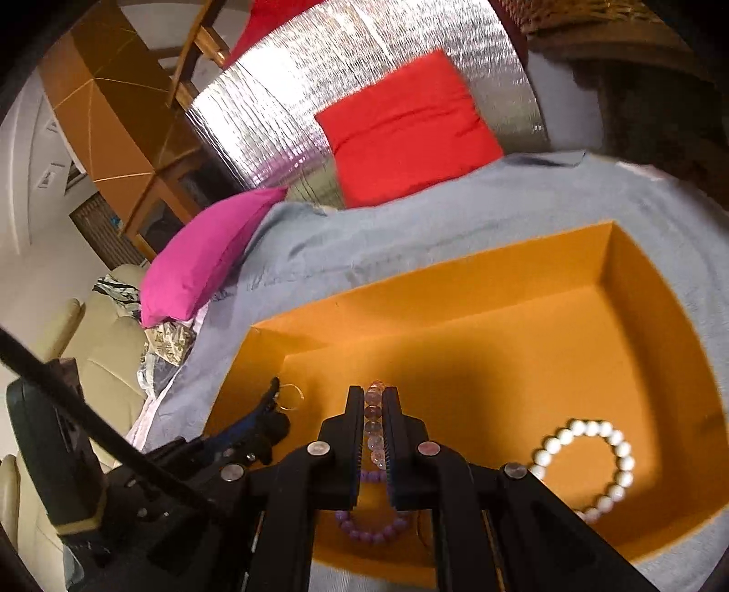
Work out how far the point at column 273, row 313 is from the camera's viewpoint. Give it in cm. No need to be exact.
Depth: 43 cm.
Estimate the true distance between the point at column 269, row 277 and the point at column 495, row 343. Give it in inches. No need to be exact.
Straight line: 16 in.
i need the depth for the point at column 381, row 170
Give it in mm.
Somewhere near 578 mm.
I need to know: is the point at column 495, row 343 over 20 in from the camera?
no
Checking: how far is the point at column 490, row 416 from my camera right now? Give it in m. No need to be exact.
Maybe 0.17 m.
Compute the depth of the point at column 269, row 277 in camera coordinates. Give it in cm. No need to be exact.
I'd estimate 49 cm.
